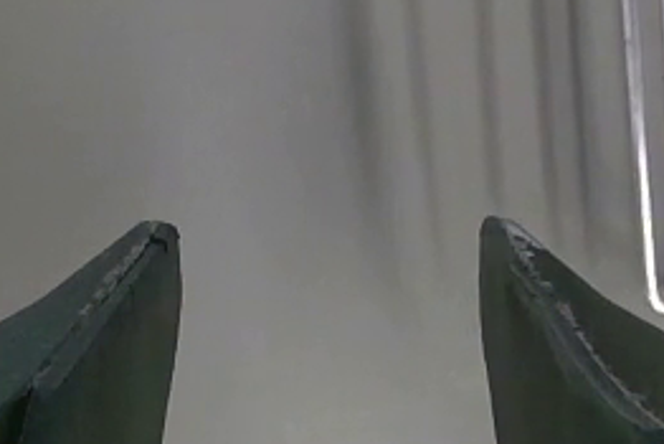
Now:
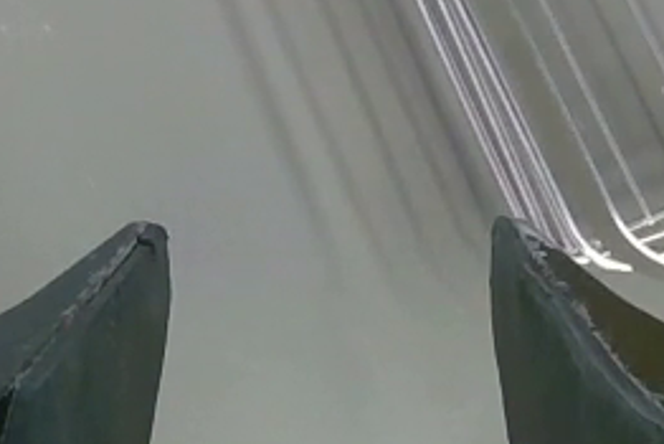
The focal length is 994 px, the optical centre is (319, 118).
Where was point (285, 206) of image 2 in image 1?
[539, 191]
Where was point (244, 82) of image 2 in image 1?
[526, 16]
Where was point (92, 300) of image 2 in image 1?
on the gripper
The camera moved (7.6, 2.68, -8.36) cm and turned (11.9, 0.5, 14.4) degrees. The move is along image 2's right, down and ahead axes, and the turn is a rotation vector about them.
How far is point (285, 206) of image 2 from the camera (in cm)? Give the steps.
Match in image 1: (539, 191)
Lens distortion: small
Corrected for the turn = (539, 191) rotated by (-11.9, -0.5, -14.4) degrees = (575, 343)
Disparity in x = 575 - 285 = 290 px
Pixels from centre = 575 - 319 = 256 px
Depth = (focal length × move right - pixels from centre × move ahead) / disparity = (994 × 7.6 - 256 × (-8.36)) / 290 = (7554.4 - (-2140.16)) / 290 = 9694.56 / 290 = 33.4 cm
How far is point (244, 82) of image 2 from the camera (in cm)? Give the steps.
Match in image 1: (526, 16)
Lens distortion: small
Corrected for the turn = (526, 16) rotated by (-11.9, -0.5, -14.4) degrees = (510, 174)
Disparity in x = 510 - 244 = 266 px
Pixels from centre = 510 - 319 = 191 px
Depth = (focal length × move right - pixels from centre × move ahead) / disparity = (994 × 7.6 - 191 × (-8.36)) / 266 = (7554.4 - (-1596.76)) / 266 = 9151.16 / 266 = 34.4 cm
